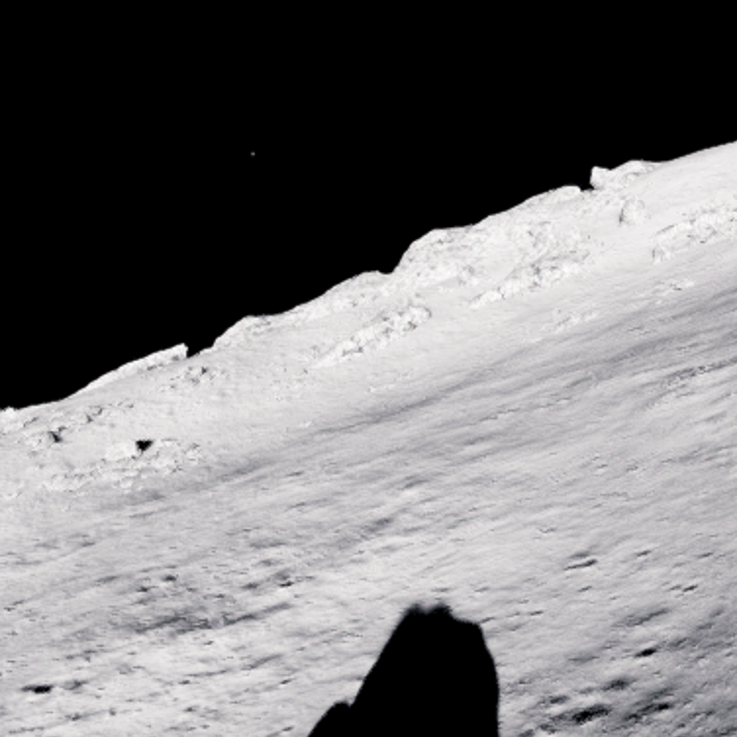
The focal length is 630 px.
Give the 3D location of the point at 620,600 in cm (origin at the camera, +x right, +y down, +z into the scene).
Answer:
(538, 493, 1218)

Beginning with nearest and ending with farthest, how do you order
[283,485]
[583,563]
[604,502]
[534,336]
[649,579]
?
[649,579] → [583,563] → [604,502] → [283,485] → [534,336]

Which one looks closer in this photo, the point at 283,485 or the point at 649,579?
the point at 649,579

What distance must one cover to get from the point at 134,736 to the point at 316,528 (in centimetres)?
1066

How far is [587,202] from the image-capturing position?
238ft

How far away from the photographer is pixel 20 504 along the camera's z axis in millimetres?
45456

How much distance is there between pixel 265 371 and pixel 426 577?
148ft

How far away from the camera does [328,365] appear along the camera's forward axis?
2341 inches

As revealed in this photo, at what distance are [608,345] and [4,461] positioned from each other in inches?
1814

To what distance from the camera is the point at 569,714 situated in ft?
32.0

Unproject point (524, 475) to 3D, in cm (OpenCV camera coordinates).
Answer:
(569, 386, 2184)

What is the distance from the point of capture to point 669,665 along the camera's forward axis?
9602 mm

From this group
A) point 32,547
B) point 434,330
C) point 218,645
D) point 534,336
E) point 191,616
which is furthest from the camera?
point 434,330

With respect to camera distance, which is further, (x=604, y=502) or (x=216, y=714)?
(x=604, y=502)

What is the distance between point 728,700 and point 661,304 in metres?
41.1

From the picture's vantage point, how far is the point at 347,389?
2116 inches

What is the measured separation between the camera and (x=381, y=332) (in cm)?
6063

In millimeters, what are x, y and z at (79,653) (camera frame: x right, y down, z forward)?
(-9494, 9601, 21512)

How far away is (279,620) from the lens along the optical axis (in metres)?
19.1

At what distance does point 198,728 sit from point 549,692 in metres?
9.12

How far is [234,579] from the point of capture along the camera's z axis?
23403mm

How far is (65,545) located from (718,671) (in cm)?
3565

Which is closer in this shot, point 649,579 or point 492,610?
point 649,579
